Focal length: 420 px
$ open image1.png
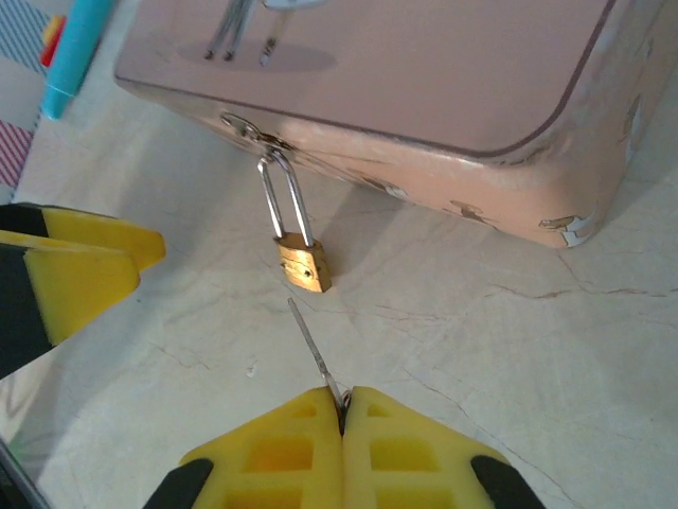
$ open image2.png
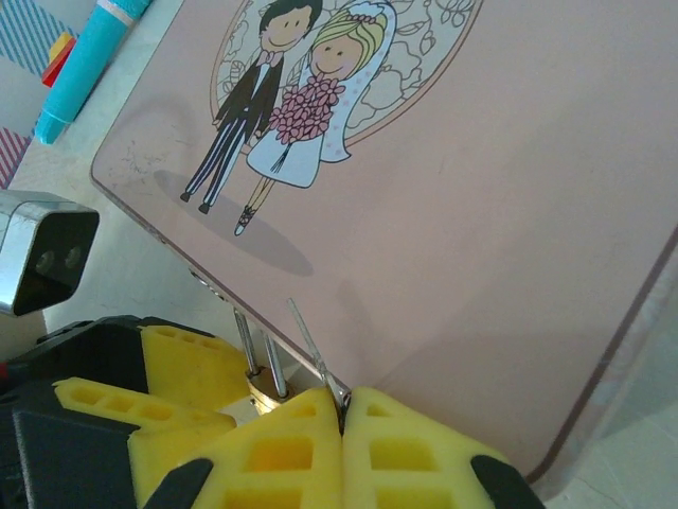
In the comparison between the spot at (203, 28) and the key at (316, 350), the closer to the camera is the key at (316, 350).
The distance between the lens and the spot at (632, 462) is 13.4 centimetres.
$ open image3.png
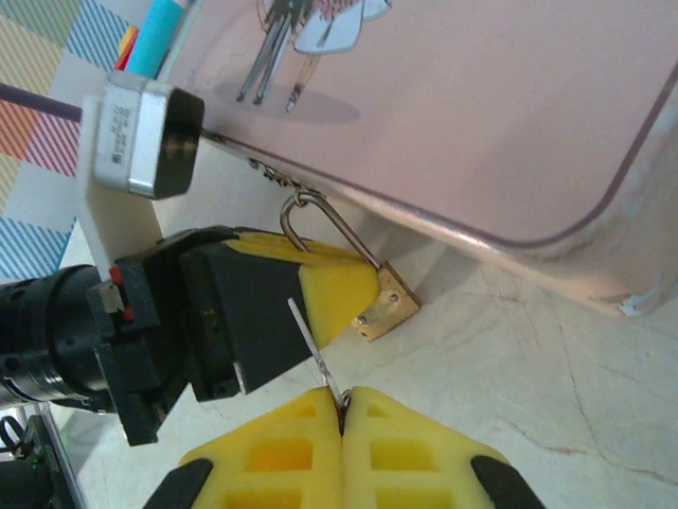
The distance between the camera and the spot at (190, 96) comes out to 16.5 centimetres.
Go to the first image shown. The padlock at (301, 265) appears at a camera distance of 20.9 centimetres.
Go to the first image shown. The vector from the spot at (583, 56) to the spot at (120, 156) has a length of 40.4 centimetres.
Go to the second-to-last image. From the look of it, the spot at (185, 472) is 6.1 centimetres from the camera.
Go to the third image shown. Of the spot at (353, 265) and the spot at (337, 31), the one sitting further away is the spot at (353, 265).
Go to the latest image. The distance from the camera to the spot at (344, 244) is 23.1 centimetres.
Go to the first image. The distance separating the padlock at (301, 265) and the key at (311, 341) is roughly 4.0 centimetres.
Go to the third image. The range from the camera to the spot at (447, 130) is 9.9 centimetres.
